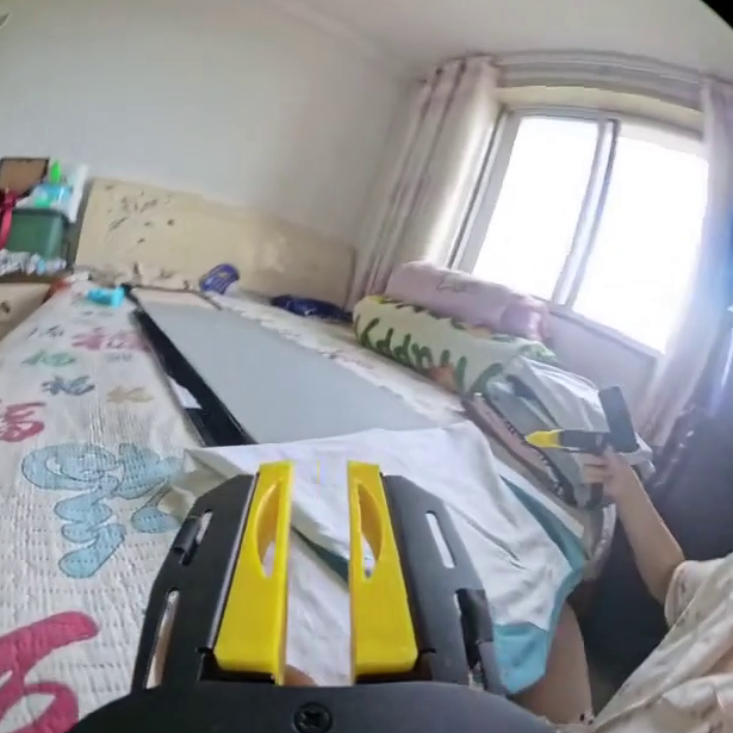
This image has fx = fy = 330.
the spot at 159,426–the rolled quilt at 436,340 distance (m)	2.07
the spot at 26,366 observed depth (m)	0.65
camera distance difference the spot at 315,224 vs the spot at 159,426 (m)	3.77
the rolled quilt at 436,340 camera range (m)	2.42
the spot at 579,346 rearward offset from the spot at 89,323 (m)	1.46
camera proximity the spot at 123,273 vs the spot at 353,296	spot at 123,273
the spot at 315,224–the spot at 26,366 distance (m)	4.16
